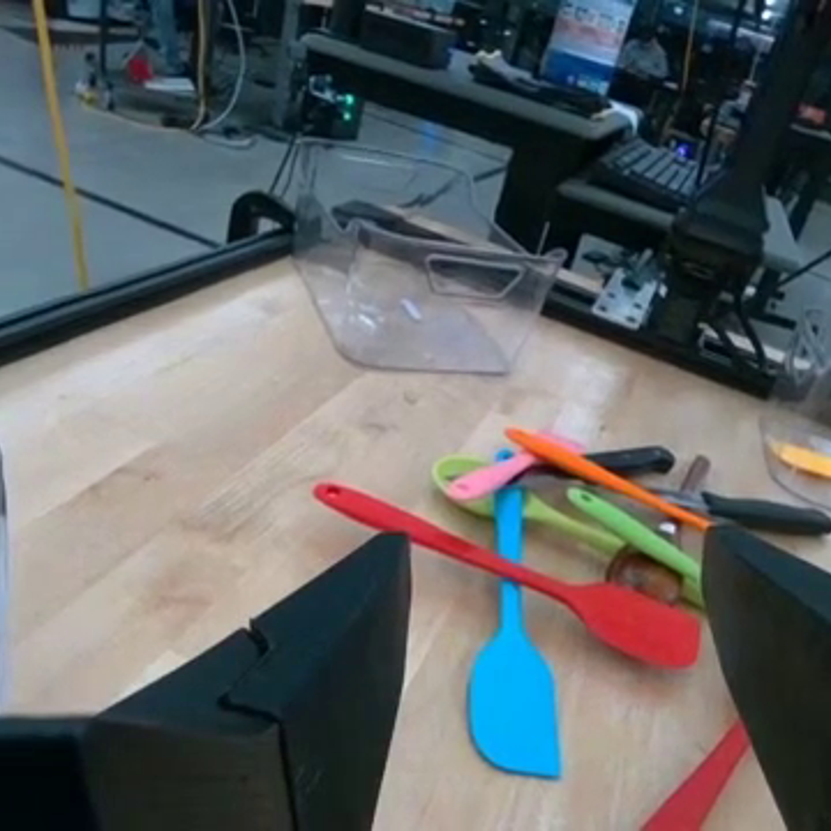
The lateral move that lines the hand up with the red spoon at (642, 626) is 2.7 in to the right.
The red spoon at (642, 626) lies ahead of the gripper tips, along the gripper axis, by 8.4 in.
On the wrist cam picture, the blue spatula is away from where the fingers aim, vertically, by 6.5 in down.
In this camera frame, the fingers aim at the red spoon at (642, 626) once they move down.
